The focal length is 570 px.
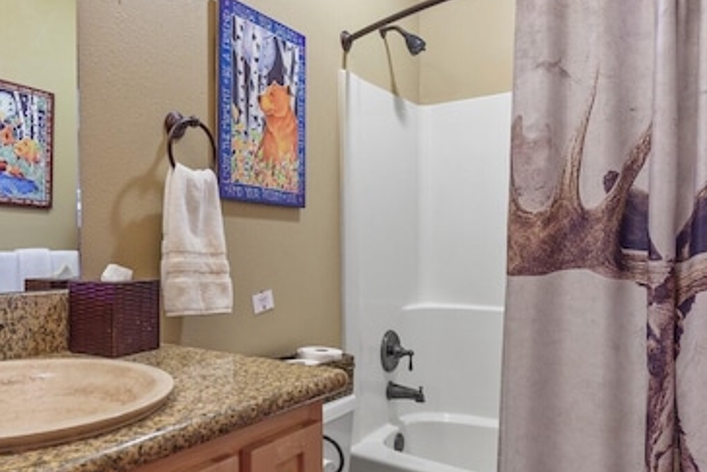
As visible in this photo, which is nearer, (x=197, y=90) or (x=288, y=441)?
(x=288, y=441)

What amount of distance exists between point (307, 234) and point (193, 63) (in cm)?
70

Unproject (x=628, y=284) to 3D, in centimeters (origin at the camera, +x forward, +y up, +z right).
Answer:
(167, -13, 71)

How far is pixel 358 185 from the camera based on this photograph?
218 cm

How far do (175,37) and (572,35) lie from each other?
1.12 metres

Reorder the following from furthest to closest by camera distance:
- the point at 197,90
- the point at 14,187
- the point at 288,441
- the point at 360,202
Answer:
the point at 360,202 > the point at 197,90 > the point at 14,187 > the point at 288,441

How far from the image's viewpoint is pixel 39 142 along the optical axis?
3.50ft

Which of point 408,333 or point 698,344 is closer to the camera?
point 698,344

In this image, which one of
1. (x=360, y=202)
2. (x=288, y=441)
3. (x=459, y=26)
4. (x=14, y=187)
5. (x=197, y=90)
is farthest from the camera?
(x=459, y=26)

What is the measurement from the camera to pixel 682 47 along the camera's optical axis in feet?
5.46

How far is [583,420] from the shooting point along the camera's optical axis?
1675 millimetres

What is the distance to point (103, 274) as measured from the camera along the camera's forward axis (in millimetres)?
1166

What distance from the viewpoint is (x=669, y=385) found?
1.57 metres

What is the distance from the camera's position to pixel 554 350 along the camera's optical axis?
1721mm

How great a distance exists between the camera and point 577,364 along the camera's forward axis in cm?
169

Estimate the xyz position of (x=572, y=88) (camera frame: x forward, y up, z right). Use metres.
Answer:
(1.76, 0.41, 0.59)

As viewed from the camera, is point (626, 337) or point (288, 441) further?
point (626, 337)

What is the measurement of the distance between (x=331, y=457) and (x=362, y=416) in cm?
51

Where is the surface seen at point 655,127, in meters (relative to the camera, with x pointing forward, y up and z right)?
(1.61, 0.27, 0.74)

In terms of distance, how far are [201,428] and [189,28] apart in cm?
112

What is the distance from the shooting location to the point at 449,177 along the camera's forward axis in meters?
2.65

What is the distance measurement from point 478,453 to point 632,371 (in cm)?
95

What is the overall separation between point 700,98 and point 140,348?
148cm
